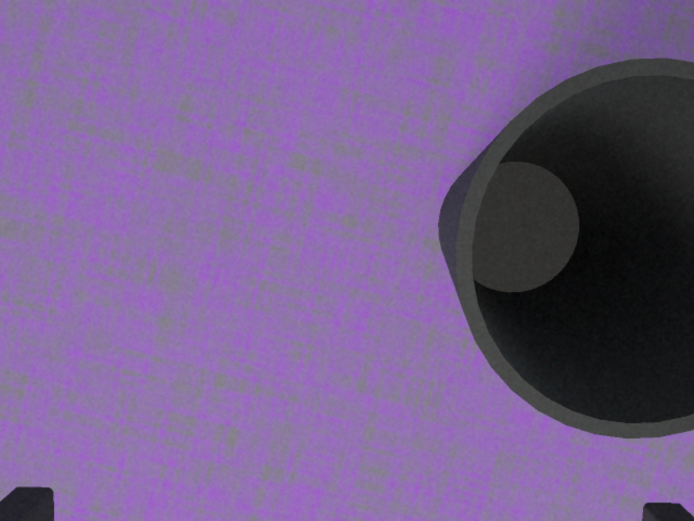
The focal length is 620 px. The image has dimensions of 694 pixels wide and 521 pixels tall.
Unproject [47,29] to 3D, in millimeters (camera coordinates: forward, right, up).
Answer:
(202, -97, 74)

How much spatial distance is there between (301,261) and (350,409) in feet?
0.179

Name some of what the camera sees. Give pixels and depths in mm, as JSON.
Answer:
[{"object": "cup", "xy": [639, 248], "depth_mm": 169}]

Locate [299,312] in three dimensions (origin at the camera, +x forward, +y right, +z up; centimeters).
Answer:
(21.1, -1.6, -1.8)

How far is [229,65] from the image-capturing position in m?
0.203

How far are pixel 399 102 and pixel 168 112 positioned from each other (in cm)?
7.6

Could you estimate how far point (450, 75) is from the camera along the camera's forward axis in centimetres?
20.3

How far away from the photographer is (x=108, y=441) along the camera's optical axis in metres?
0.217

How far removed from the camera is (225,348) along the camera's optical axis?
21.3 cm

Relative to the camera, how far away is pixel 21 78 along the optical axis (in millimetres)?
204

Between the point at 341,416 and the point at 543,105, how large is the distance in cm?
13.8

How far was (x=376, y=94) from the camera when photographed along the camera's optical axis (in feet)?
0.668

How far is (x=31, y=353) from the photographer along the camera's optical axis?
213mm

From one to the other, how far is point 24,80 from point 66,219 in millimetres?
47

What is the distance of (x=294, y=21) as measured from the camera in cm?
20.1
